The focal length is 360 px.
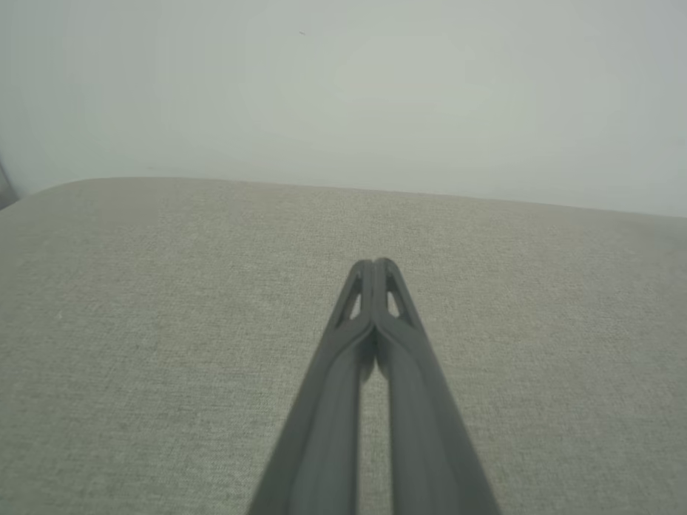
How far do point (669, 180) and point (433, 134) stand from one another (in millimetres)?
454

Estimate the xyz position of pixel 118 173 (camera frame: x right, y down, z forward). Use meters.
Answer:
(-0.409, -0.156, 0.706)

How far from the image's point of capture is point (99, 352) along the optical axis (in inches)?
9.38

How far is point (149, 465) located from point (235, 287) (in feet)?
0.42

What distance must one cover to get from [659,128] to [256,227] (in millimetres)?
670

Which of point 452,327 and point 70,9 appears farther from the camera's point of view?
point 70,9

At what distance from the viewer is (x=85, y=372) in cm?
22.7

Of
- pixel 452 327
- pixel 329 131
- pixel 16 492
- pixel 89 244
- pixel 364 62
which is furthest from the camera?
pixel 329 131

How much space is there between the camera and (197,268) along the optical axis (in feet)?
1.01

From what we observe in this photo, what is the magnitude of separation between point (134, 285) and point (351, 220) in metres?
0.20

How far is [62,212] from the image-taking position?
0.40 metres

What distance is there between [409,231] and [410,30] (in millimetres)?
344

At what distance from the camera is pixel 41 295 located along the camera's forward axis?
0.933ft

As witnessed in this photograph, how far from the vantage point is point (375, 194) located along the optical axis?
44.7 centimetres

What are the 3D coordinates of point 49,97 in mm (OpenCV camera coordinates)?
(-489, -267, 639)

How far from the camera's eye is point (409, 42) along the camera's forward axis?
1.694ft

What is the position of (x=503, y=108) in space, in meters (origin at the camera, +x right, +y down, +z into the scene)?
(0.259, -0.244, 0.550)

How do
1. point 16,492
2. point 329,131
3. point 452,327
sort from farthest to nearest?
point 329,131 → point 452,327 → point 16,492

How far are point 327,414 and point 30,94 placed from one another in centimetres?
83.3

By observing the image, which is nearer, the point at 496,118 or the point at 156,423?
the point at 156,423

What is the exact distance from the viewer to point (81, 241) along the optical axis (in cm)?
34.5

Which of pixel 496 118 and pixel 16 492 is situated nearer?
pixel 16 492

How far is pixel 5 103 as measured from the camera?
65.7cm
